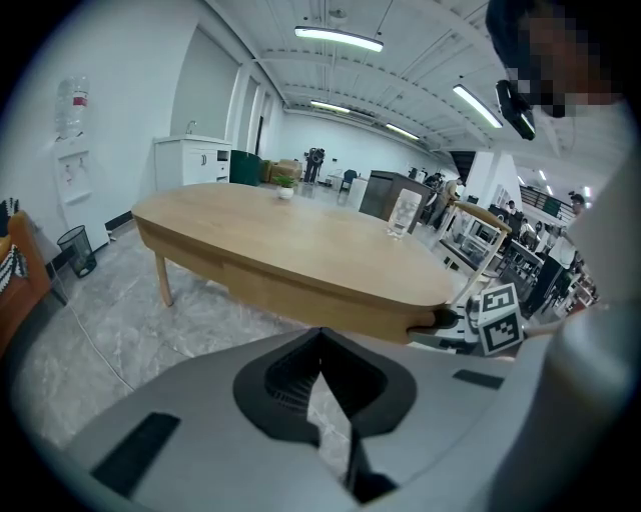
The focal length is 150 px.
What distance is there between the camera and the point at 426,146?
3.957 m

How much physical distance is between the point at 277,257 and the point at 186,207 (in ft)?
1.063

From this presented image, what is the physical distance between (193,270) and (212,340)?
324 millimetres

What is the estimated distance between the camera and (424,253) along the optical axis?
0.393 metres

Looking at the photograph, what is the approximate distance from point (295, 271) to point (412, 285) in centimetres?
20.0

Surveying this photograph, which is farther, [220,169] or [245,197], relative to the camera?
[220,169]

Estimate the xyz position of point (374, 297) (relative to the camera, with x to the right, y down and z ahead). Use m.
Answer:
(0.075, 0.059, 0.199)

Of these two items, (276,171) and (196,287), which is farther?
(276,171)

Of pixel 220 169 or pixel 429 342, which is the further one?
pixel 220 169

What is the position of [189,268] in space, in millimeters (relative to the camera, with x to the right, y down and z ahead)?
(-324, 33, 304)

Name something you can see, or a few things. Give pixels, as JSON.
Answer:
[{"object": "water dispenser", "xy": [71, 150]}, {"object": "white cabinet", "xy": [190, 163]}]

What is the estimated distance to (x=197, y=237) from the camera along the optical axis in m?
0.215

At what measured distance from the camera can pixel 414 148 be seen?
4033 millimetres

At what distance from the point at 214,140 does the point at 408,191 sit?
2178 mm

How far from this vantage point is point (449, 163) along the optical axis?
4078 mm

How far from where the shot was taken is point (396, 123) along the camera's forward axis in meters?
3.433

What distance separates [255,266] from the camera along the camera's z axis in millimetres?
209

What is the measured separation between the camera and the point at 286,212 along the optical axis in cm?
41.3
